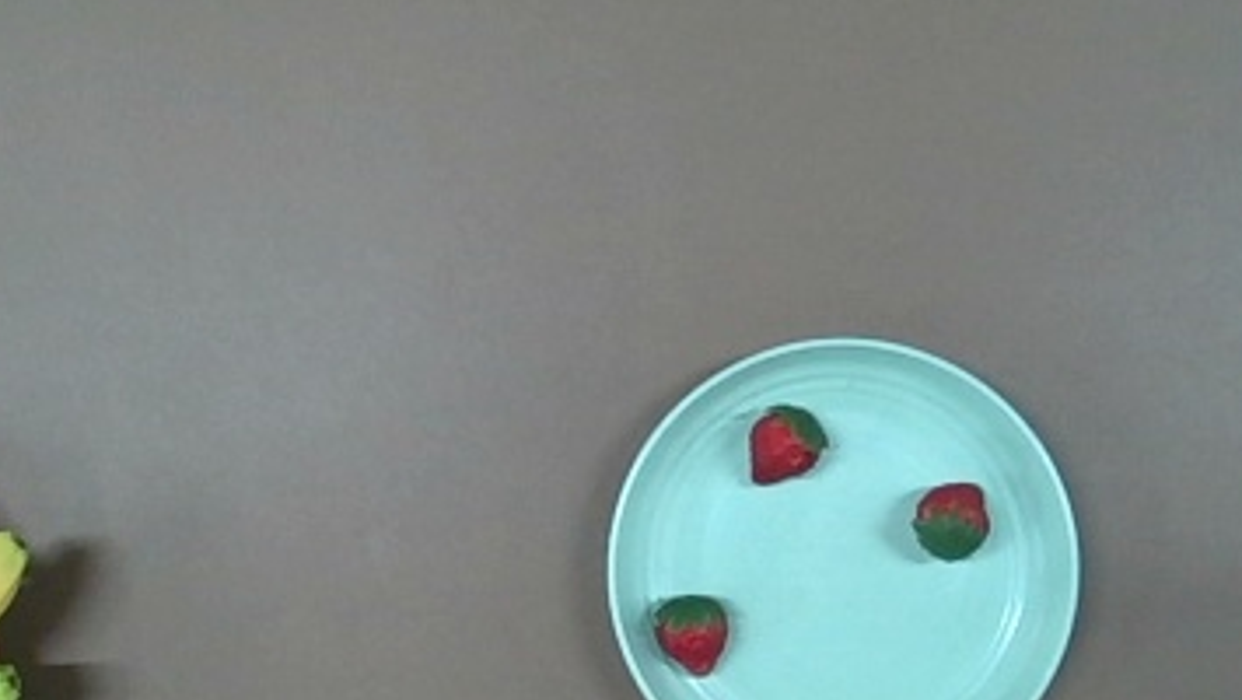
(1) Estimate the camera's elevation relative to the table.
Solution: 60.9 cm
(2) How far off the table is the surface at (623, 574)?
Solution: 1.9 cm
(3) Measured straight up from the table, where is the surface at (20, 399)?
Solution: 0.0 cm
